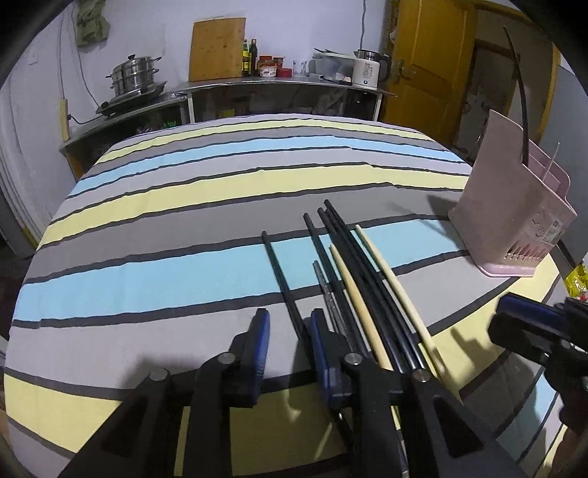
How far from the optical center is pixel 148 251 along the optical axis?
15.2 cm

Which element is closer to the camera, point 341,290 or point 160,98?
point 341,290

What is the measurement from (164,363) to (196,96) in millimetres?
1139

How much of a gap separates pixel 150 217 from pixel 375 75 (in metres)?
1.275

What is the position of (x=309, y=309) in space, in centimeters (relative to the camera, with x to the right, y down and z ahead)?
(1.1, 3.1, 13.3)

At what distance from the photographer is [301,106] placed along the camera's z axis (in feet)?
4.050

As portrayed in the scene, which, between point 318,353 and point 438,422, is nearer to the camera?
point 438,422

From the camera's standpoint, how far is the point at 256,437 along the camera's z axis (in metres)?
0.084

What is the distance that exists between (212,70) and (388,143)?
4.026 feet

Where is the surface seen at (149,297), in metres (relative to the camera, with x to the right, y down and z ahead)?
(-0.095, 0.027, 0.128)

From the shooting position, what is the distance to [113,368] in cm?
9.2

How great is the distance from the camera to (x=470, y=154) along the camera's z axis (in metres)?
2.382

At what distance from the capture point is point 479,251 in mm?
164

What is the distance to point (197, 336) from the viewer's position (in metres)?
0.116

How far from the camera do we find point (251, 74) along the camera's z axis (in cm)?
100.4

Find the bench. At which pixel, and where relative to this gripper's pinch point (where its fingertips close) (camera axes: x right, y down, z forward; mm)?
[184,221], offset (-91, -65, 45)

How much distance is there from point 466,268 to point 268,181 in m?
0.210

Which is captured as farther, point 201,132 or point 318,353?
point 201,132
